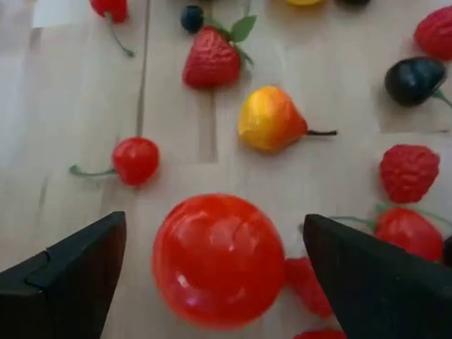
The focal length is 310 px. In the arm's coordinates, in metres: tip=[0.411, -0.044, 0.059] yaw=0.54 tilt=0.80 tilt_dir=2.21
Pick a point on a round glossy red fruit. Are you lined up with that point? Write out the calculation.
Round glossy red fruit: at (219, 259)
Where the gripper would land if lowered straight down: (216, 229)
Error right in the image ≈ 0.001 m
Error up in the image ≈ -0.011 m
Image right, in the arm's axes = (cos(yaw), sin(yaw)) = (cos(0.54), sin(0.54)) = (0.858, 0.514)
Image up, in the arm's axes = (-sin(yaw), cos(yaw)) = (-0.514, 0.858)
Move = error right × image right + error up × image up = 0.001 × (0.858, 0.514) + (-0.011) × (-0.514, 0.858) = (0.007, -0.009) m
Target = tip + move = (0.411, -0.044) + (0.007, -0.009) = (0.418, -0.053) m
Length of the move = √(0.007² + (-0.009)²) = 0.011 m
Lined up (within 0.02 m)? 0.011 < 0.02, so yes
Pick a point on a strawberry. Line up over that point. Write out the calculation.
Strawberry: at (212, 61)
Where the gripper would land if lowered straight down: (216, 229)
Error right in the image ≈ 0.002 m
Error up in the image ≈ 0.093 m
Image right, in the arm's axes = (cos(yaw), sin(yaw)) = (cos(0.54), sin(0.54)) = (0.858, 0.514)
Image up, in the arm's axes = (-sin(yaw), cos(yaw)) = (-0.514, 0.858)
Move = error right × image right + error up × image up = 0.002 × (0.858, 0.514) + 0.093 × (-0.514, 0.858) = (-0.046, 0.081) m
Target = tip + move = (0.411, -0.044) + (-0.046, 0.081) = (0.365, 0.037) m
Length of the move = √((-0.046)² + 0.081²) = 0.093 m
Lined up already (within 0.02 m)? 0.093 ≥ 0.02, so no
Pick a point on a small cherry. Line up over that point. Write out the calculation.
Small cherry: at (136, 159)
Where the gripper would land if lowered straight down: (216, 229)
Error right in the image ≈ -0.038 m
Error up in the image ≈ 0.041 m
Image right, in the arm's axes = (cos(yaw), sin(yaw)) = (cos(0.54), sin(0.54)) = (0.858, 0.514)
Image up, in the arm's axes = (-sin(yaw), cos(yaw)) = (-0.514, 0.858)
Move = error right × image right + error up × image up = -0.038 × (0.858, 0.514) + 0.041 × (-0.514, 0.858) = (-0.054, 0.016) m
Target = tip + move = (0.411, -0.044) + (-0.054, 0.016) = (0.357, -0.028) m
Length of the move = √((-0.054)² + 0.016²) = 0.056 m
Lined up already (within 0.02 m)? 0.056 ≥ 0.02, so no
